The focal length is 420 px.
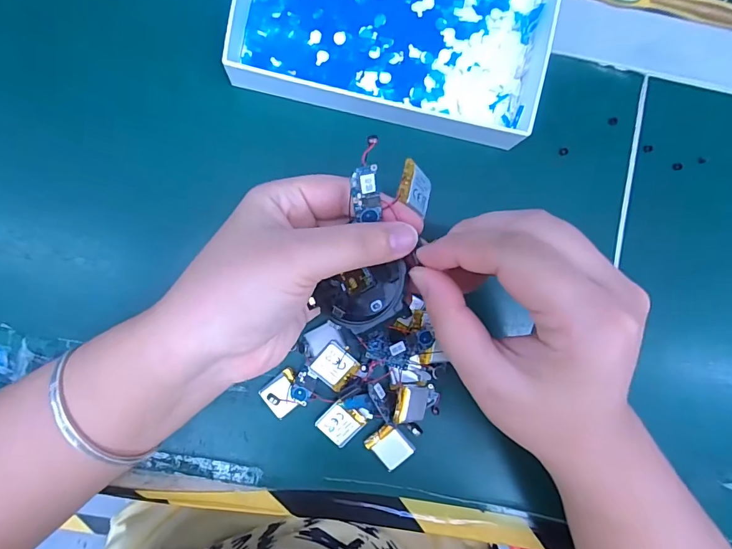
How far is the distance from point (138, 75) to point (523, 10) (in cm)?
55.3

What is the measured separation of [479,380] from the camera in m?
0.176

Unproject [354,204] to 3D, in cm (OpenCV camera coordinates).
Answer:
(-0.6, -3.1, 18.9)

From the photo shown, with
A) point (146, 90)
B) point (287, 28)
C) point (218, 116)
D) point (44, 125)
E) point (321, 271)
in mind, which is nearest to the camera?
point (321, 271)

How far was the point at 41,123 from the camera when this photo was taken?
1.669 ft

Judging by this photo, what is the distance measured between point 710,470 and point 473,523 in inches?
6.17

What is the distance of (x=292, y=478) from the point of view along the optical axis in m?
0.248

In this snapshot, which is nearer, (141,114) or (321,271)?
(321,271)

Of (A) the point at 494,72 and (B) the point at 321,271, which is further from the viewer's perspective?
(A) the point at 494,72

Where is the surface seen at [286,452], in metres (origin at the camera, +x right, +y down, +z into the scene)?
(-0.048, 0.106, 0.246)

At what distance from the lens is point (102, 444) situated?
16.9 cm

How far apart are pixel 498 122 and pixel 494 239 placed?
5.09 inches

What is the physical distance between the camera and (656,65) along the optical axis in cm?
28.8

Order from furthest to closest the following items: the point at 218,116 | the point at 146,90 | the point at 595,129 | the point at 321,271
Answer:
1. the point at 218,116
2. the point at 146,90
3. the point at 595,129
4. the point at 321,271

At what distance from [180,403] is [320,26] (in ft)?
0.741

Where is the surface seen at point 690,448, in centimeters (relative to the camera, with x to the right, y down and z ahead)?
(20.8, 11.3, 28.7)

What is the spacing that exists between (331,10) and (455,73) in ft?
0.273

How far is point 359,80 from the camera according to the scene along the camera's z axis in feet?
0.848

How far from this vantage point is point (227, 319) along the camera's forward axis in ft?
0.546

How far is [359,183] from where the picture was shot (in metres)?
0.184

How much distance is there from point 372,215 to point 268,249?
52 millimetres

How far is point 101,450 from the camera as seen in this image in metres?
0.172

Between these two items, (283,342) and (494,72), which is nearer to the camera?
(283,342)
